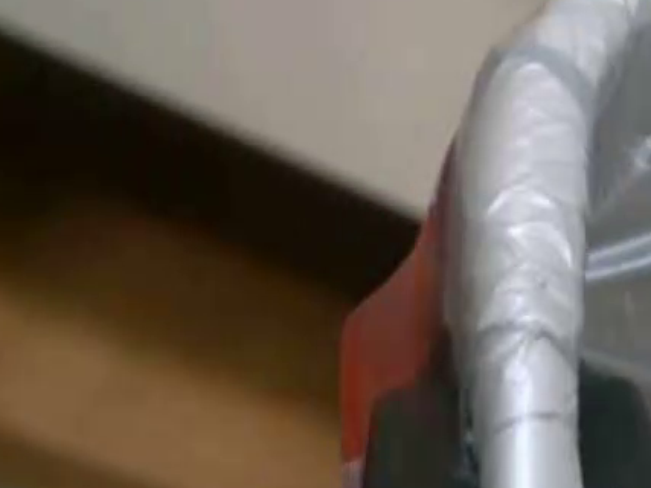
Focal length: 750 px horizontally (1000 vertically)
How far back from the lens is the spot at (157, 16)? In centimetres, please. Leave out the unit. 37.4
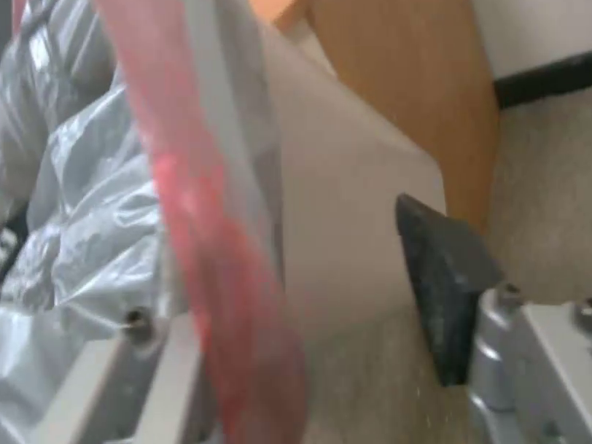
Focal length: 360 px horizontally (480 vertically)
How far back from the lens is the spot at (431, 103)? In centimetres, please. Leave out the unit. 47.1
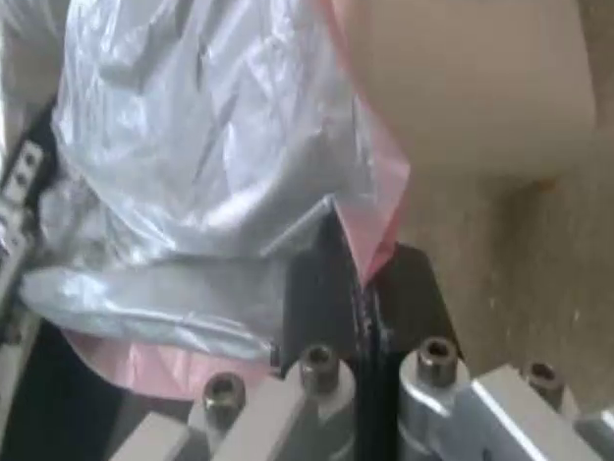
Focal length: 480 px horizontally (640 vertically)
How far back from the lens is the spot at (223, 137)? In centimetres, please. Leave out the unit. 15.9
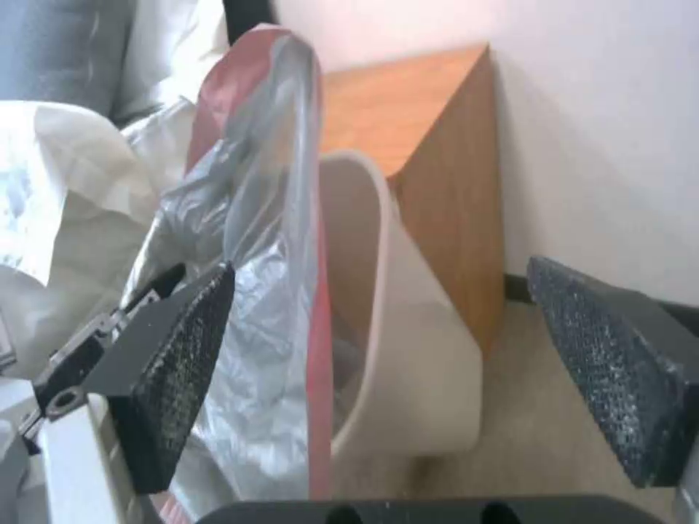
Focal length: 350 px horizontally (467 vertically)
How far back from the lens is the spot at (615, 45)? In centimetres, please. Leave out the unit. 51.6
